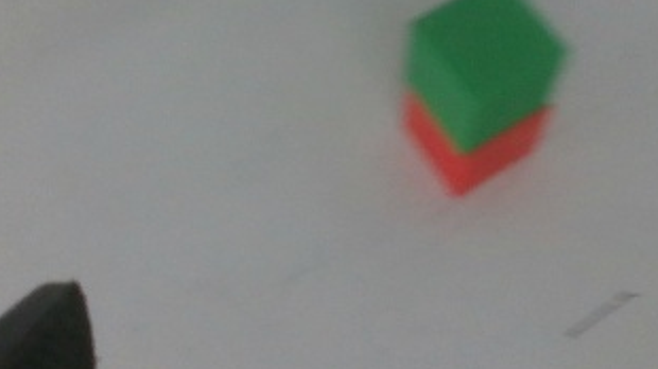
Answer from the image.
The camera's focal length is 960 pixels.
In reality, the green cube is 65 millimetres wide.
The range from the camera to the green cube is 406 millimetres.
